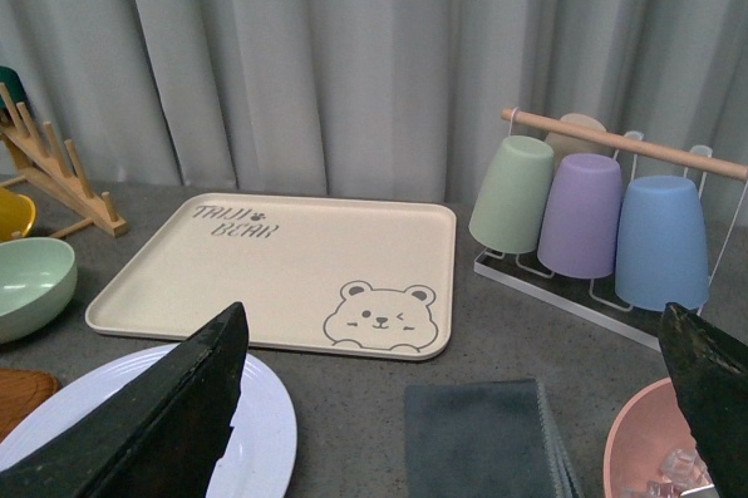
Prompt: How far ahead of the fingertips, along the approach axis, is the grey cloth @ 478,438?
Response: About 0.166 m

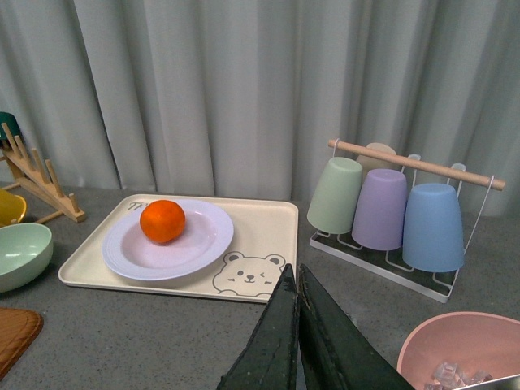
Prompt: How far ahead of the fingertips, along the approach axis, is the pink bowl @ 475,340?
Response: About 0.138 m

